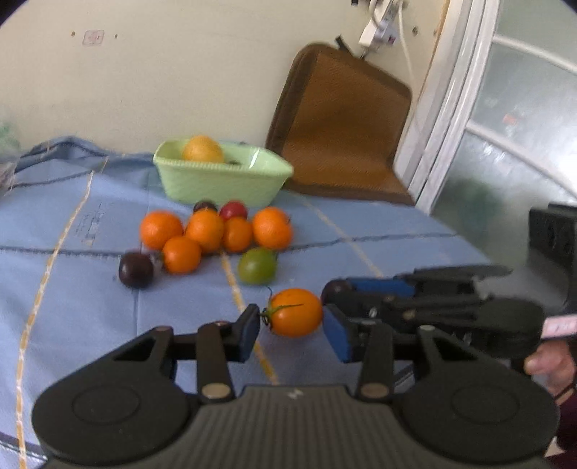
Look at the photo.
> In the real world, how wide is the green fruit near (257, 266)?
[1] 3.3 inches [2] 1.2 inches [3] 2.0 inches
[2] 1.2 inches
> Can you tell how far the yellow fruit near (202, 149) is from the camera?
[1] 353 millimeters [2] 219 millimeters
[1] 353 millimeters
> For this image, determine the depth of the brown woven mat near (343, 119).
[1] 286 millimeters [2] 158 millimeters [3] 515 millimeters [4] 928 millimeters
[3] 515 millimeters
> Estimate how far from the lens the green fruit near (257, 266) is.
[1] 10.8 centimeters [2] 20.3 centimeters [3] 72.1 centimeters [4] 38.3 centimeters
[2] 20.3 centimeters
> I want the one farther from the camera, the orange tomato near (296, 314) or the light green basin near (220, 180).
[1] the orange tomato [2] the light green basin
[2] the light green basin
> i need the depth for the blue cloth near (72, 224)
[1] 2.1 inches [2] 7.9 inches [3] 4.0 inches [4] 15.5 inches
[2] 7.9 inches
